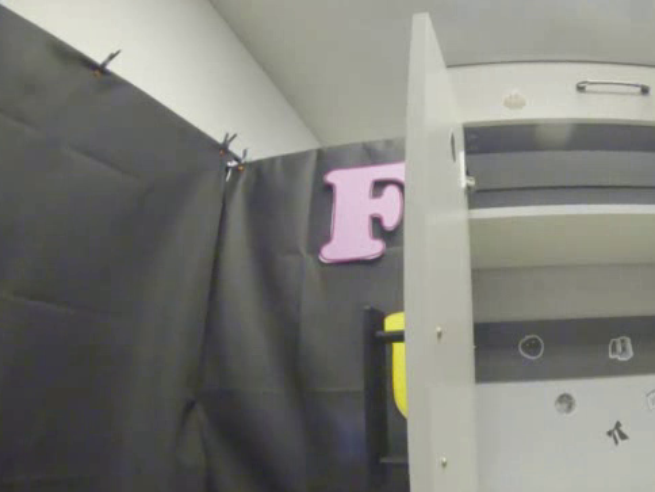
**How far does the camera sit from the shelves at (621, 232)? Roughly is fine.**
0.55 m

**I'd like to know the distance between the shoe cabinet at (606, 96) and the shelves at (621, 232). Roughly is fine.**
0.26 m

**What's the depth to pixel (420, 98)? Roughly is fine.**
0.37 m

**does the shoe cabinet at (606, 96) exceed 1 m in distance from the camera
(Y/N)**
N

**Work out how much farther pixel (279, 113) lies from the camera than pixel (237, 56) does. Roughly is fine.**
0.40 m

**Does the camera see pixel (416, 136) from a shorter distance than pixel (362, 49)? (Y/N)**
Y

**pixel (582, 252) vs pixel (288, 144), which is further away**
Pixel (288, 144)

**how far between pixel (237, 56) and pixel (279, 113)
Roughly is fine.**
0.55 m

